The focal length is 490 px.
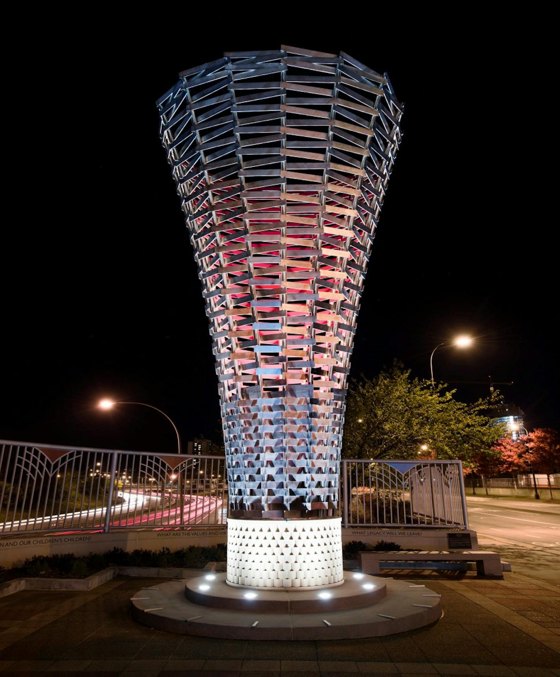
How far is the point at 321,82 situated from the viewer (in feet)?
21.0

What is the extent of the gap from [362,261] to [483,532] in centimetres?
1489

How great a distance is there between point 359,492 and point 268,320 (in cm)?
785

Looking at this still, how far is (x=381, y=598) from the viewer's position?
20.9 ft

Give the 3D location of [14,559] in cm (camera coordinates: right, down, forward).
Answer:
(-445, 369, 827)

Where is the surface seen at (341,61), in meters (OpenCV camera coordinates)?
(0.81, -3.63, 6.48)

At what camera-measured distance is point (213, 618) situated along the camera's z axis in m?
5.48

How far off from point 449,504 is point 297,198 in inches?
320

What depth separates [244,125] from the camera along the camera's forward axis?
6.51 metres

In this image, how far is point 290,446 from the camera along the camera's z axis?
6605 millimetres

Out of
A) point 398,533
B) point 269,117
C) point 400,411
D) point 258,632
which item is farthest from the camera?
point 400,411

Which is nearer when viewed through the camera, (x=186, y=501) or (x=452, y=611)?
(x=452, y=611)

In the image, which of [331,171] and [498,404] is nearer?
[331,171]

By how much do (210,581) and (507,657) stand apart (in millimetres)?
3764

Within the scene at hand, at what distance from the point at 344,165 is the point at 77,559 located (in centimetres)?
782

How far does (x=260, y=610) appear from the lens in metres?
5.72

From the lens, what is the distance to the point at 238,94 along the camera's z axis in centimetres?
771

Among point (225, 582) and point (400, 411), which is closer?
point (225, 582)

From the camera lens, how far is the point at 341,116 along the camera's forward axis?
6.66 metres

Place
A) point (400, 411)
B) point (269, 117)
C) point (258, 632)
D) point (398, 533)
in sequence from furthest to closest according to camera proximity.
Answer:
point (400, 411) → point (398, 533) → point (269, 117) → point (258, 632)

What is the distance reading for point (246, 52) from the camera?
642cm

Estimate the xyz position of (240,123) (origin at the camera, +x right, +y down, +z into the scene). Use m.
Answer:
(-0.52, -2.83, 6.48)

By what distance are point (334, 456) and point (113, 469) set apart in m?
5.47
